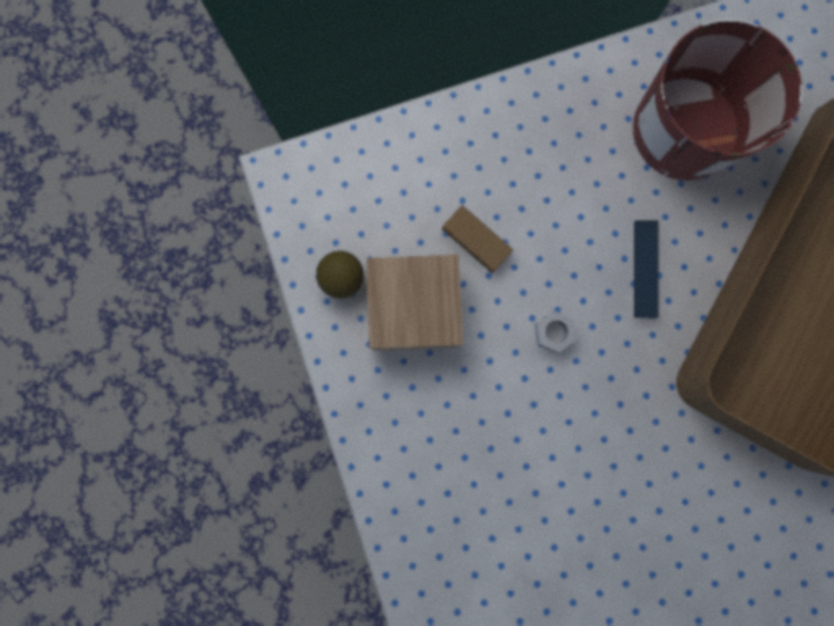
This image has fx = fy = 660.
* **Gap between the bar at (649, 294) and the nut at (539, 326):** 5.9 centimeters
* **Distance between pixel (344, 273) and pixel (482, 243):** 12.8 centimeters
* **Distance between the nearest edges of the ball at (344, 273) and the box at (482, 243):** 8.0 centimeters
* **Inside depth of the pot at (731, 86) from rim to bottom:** 9.1 centimeters
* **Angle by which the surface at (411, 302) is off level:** 0°
